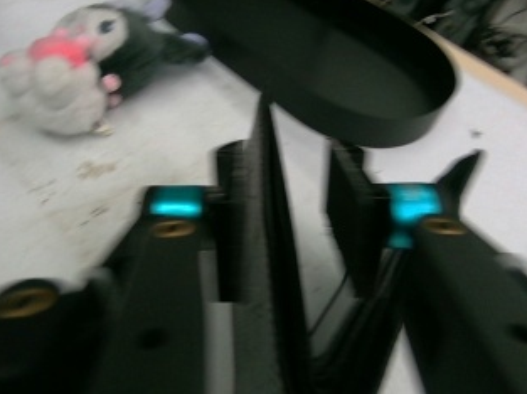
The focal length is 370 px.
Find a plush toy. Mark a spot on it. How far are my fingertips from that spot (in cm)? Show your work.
Where the fingertips would meet: pixel (286, 213), depth ≈ 11.2 cm
Plush toy: pixel (88, 66), depth ≈ 21.0 cm
Forward = object depth - fingertip depth = 21.0 - 11.2 = 9.8 cm
Right of the fingertips ≈ -10.6 cm
Down from the fingertips ≈ -7.9 cm
Straight-line distance = √(forward² + right² + down²) = √(9.8² + (-10.6)² + (-7.9)²) = 16.5 cm
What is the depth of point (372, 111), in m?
0.288
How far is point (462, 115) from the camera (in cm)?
30.3
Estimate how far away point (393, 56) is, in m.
0.336
